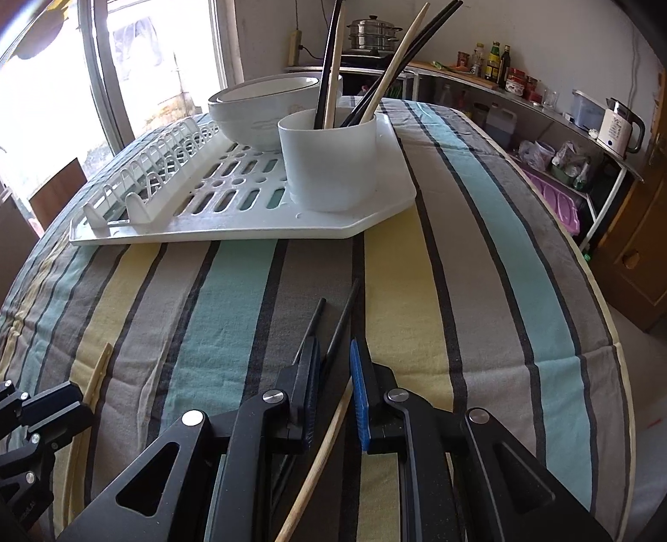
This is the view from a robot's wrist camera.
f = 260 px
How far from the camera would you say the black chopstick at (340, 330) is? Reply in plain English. Close to 137 millimeters.
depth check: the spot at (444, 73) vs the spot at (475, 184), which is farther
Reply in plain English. The spot at (444, 73) lies farther out.
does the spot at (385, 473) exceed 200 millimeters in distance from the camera No.
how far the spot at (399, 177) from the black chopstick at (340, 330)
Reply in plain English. That's roughly 131 millimeters.
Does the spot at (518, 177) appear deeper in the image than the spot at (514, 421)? Yes.
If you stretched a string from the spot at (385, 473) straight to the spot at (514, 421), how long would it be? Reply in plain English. Estimated: 73 millimeters.
